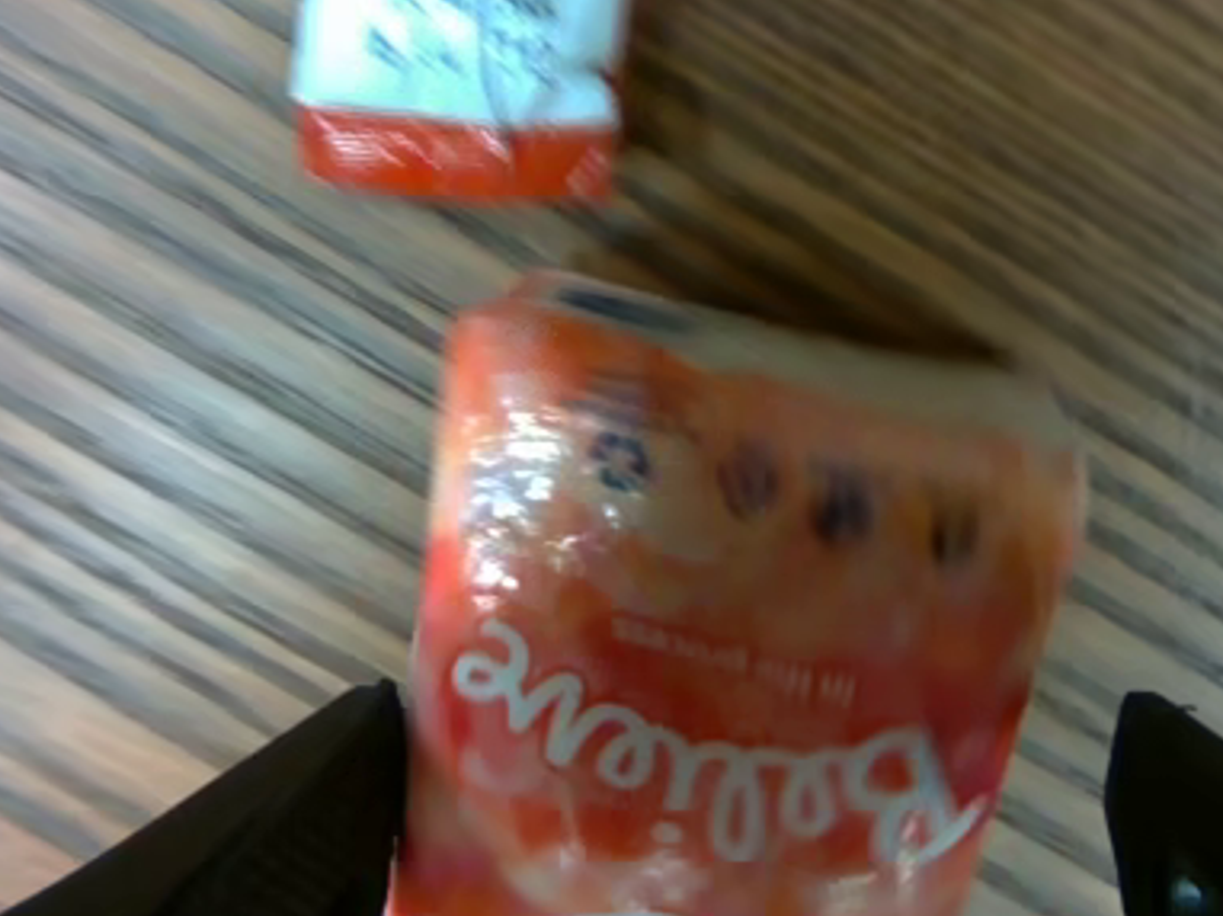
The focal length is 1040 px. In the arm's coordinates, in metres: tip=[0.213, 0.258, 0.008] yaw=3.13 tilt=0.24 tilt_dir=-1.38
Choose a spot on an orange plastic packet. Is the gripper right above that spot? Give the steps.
Orange plastic packet: pixel (753, 510)
Spot straight below the gripper: (753, 740)
Offset right in the picture ≈ 0.000 m
Offset up in the picture ≈ 0.026 m
Picture right, in the arm's axes = (cos(yaw), sin(yaw)) = (cos(3.13), sin(3.13)) = (-1.000, 0.012)
Picture up, in the arm's axes = (-sin(yaw), cos(yaw)) = (-0.012, -1.000)
Move = offset right * picture right + offset up * picture up = 0.000 * (-1.000, 0.012) + 0.026 * (-0.012, -1.000) = (0.000, -0.026) m
Target = tip + move = (0.213, 0.258) + (0.000, -0.026) = (0.213, 0.232) m
Length of the move = sqrt(0.000^2 + (-0.026)^2) = 0.026 m
Lined up (within 0.02 m)? 0.026 >= 0.02, so no
